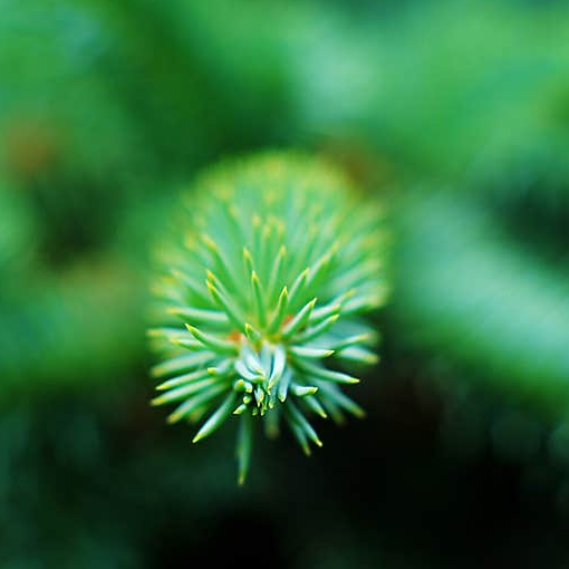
Figure out whether the conifer sprig at column 267, row 299 or the spot at pixel column 518, row 398 is nearer the camera. the conifer sprig at column 267, row 299
Figure out whether the spot at pixel column 513, row 381 or the spot at pixel column 263, row 250 is nearer the camera. the spot at pixel column 263, row 250
300 mm — is the spot at pixel column 555, row 346 closer than that to the camera? Return a boolean. true
how far between the spot at pixel column 513, row 381 and the conifer sprig at column 267, row 299
Measure in mm. 73 mm
The spot at pixel column 263, row 250 to the spot at pixel column 555, row 346, how far? Measure in mm. 75 mm
